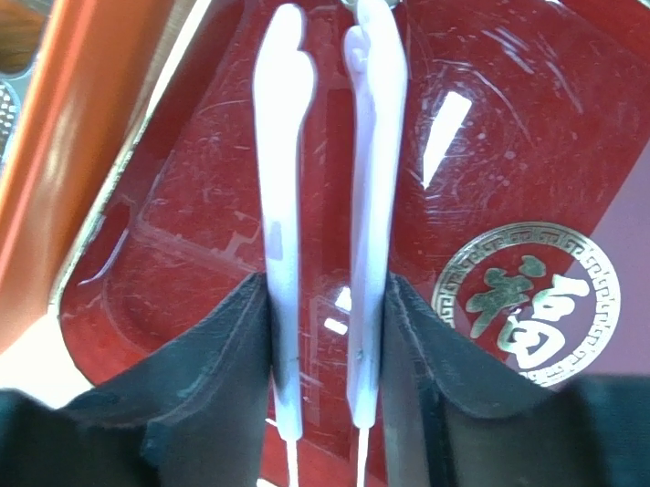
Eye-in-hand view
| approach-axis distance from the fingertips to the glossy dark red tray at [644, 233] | 0.022 m |
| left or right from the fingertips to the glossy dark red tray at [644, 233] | right |
